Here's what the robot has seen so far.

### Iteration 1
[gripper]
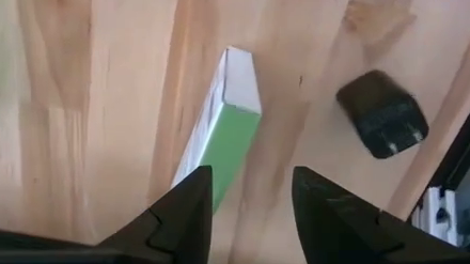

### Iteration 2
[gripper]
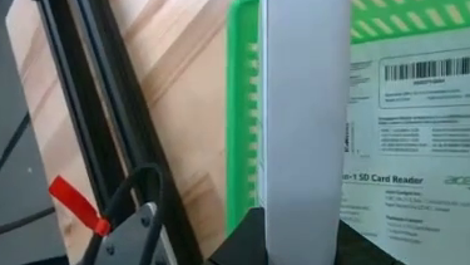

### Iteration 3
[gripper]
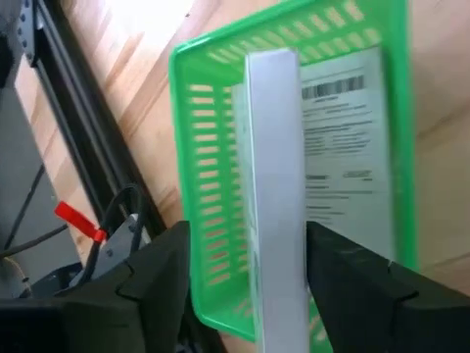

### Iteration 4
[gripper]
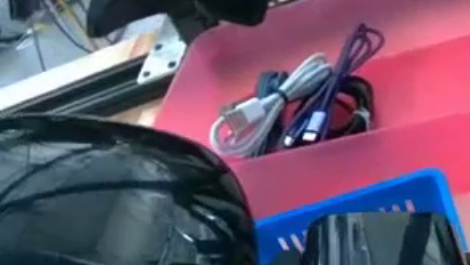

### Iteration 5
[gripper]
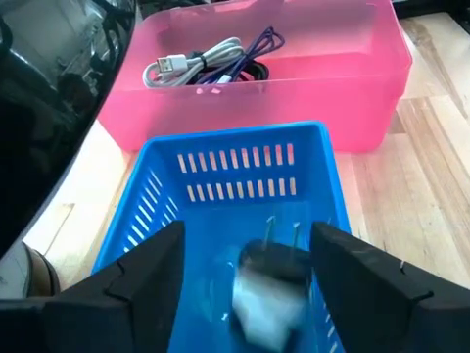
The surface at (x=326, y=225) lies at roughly 10.3 cm from the camera.
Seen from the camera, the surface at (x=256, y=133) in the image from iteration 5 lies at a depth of 19.4 cm.
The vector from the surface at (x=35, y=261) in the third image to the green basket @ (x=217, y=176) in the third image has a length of 322.7 cm.
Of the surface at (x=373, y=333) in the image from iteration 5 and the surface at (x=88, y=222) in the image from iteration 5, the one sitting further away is the surface at (x=88, y=222) in the image from iteration 5.
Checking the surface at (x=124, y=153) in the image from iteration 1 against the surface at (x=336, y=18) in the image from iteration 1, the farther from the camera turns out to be the surface at (x=124, y=153) in the image from iteration 1.
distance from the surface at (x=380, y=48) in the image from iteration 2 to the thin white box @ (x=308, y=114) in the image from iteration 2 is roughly 10.6 cm
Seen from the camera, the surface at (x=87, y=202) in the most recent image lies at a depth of 25.2 cm.
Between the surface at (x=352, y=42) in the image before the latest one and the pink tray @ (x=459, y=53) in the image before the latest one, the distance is 8.3 cm.
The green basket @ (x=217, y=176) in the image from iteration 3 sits 18.8 cm from the camera.
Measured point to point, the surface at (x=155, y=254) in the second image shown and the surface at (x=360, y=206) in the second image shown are 14.7 cm apart.
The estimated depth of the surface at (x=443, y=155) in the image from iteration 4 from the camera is 26.4 cm.
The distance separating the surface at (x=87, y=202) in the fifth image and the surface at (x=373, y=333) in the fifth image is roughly 23.6 cm.
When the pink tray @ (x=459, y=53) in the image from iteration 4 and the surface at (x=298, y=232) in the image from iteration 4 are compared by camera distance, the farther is the pink tray @ (x=459, y=53) in the image from iteration 4.
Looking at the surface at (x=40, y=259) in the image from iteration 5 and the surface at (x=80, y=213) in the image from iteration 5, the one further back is the surface at (x=80, y=213) in the image from iteration 5.
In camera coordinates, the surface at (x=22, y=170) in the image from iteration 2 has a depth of 255.6 cm.
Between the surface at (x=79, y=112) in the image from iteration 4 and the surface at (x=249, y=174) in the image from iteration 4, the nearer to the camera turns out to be the surface at (x=249, y=174) in the image from iteration 4.
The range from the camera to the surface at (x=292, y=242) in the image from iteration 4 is 26.3 cm.
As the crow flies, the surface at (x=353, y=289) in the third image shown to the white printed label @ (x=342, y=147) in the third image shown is 9.1 cm.
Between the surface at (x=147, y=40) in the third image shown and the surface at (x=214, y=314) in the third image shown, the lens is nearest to the surface at (x=214, y=314) in the third image shown.
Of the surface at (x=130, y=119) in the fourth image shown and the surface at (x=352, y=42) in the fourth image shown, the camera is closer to the surface at (x=352, y=42) in the fourth image shown.
